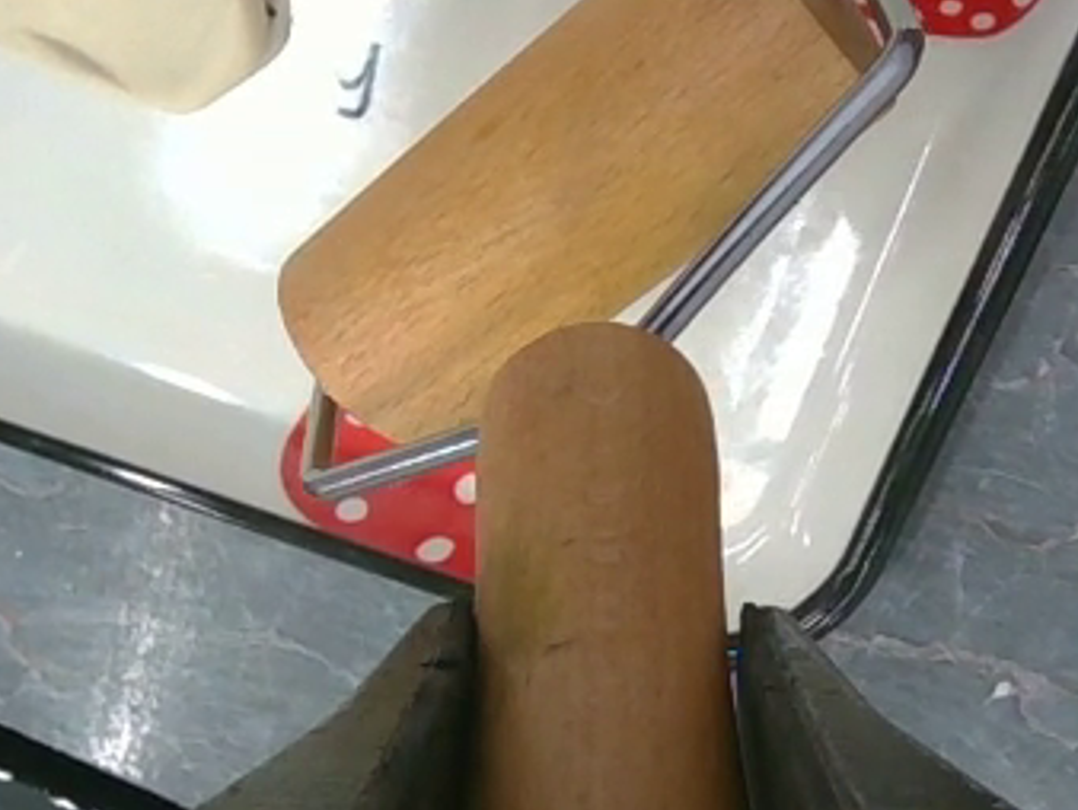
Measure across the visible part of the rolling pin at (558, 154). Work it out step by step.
Physical size ≈ 3.8 cm
Edge pixels: (491, 77), (665, 277)
Apparent size = sqrt((665 - 491)^2 + (277 - 77)^2) = 265 px
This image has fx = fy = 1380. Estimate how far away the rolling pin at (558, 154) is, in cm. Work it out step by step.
Distance = focal length * physical size / apparent size = 1380 * 3.8 / 265 = 19.8 cm
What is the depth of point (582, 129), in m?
0.191
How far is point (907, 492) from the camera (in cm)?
29.0
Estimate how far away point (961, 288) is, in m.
0.265
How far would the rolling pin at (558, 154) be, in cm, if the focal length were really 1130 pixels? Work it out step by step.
Distance = focal length * physical size / apparent size = 1130 * 3.8 / 265 = 16.2 cm
